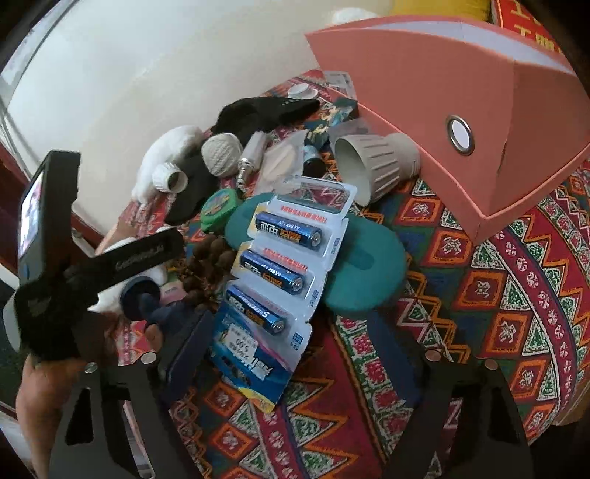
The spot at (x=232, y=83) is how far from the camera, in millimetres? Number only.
533
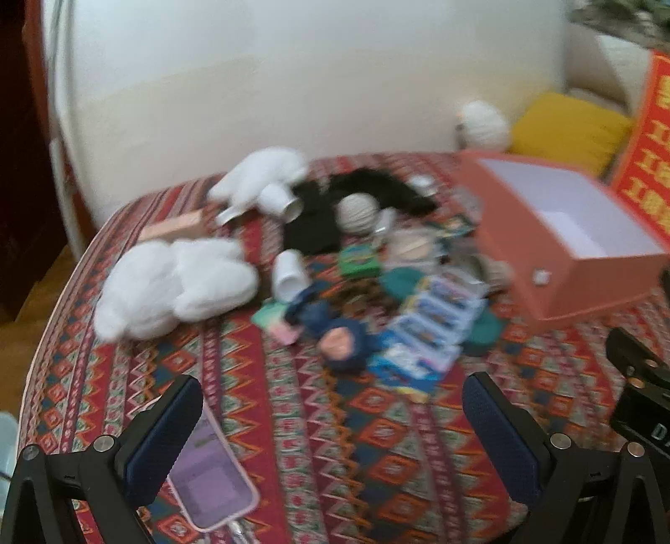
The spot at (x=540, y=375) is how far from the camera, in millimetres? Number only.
216
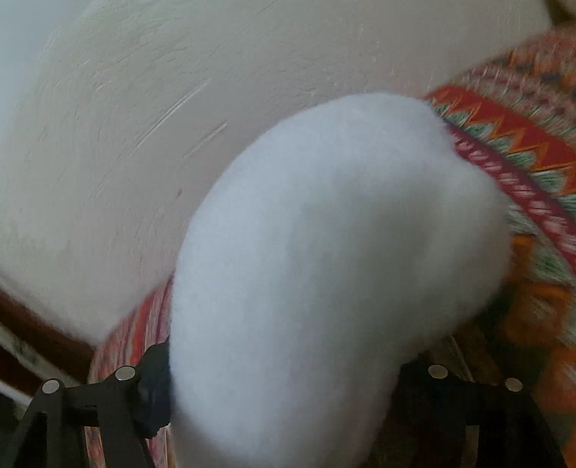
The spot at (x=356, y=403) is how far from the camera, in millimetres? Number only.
64
